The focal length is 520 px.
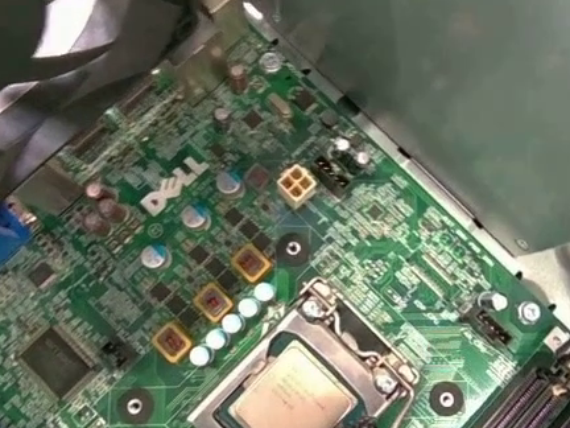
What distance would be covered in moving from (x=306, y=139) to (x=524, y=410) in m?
0.12

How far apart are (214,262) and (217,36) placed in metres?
0.08

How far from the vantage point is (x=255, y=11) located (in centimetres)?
21.7

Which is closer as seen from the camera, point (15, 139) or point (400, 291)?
point (15, 139)

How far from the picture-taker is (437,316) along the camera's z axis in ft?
0.60

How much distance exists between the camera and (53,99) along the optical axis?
0.14 meters

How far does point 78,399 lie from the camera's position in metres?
0.18

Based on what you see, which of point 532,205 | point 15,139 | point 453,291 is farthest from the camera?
point 453,291

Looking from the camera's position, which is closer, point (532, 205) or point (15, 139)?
point (15, 139)

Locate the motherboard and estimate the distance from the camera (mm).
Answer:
(75, 304), 185 mm

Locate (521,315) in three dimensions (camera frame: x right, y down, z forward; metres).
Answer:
(0.087, 0.037, 0.183)

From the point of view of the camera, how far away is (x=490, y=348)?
0.595 ft

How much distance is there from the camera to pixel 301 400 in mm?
172

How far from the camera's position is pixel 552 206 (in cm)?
15.2

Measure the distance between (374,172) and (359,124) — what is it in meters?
0.03

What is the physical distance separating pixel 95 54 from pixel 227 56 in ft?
0.25

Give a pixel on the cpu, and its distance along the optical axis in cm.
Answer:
[288, 406], 17.2 cm

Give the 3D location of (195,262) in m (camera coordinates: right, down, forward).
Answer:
(-0.031, 0.017, 0.188)

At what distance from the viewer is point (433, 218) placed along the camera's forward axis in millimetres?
191
